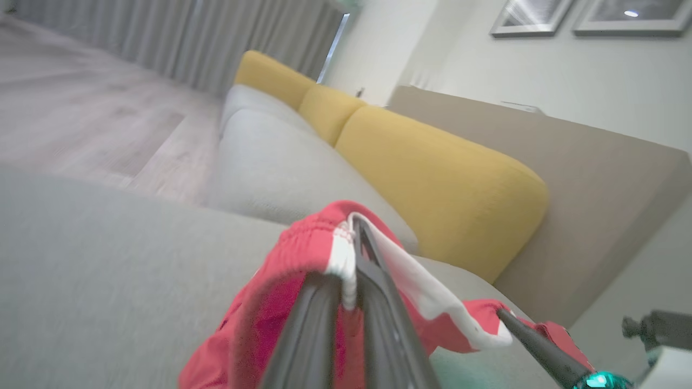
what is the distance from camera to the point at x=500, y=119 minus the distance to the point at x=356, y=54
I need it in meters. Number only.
-1.54
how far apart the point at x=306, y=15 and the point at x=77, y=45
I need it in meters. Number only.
2.32
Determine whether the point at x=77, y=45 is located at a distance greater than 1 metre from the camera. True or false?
true
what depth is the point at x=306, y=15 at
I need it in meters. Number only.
3.11
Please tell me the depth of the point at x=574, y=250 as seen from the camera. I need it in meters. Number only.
0.77
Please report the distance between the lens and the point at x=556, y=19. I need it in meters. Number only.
1.23
